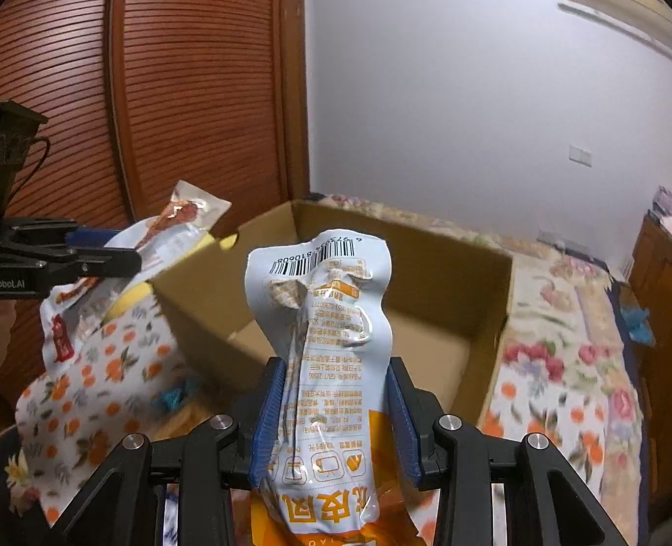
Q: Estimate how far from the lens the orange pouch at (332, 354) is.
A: Approximately 0.103 meters.
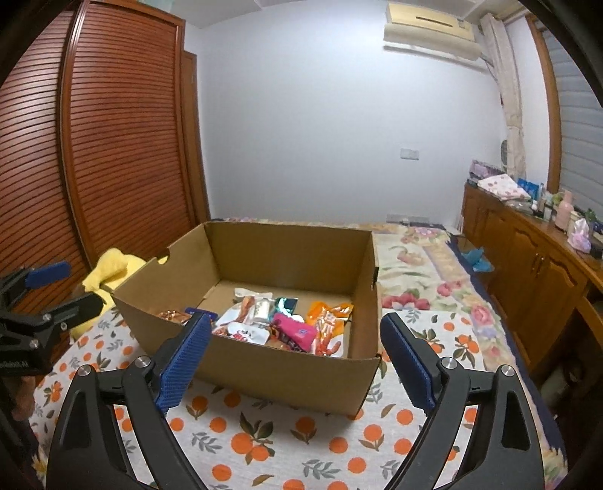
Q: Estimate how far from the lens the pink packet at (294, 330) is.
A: Approximately 0.278 meters.
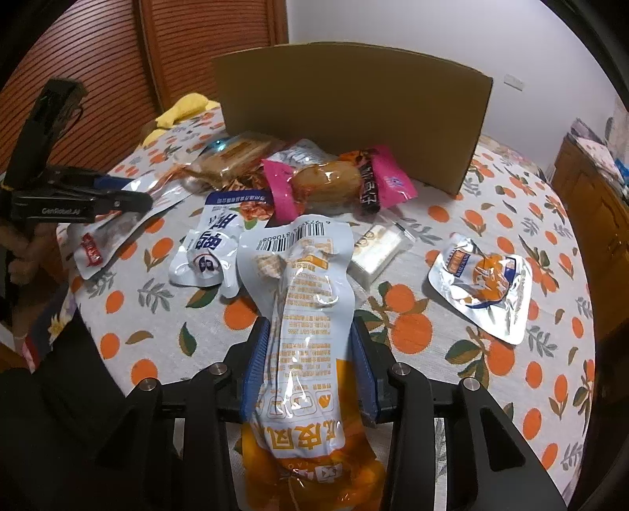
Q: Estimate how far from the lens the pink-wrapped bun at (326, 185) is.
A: Approximately 0.161 meters.
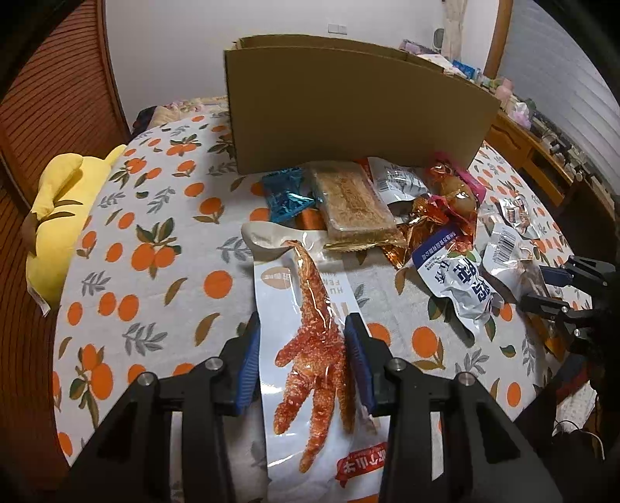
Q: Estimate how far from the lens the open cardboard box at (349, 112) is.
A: Approximately 0.177 meters.
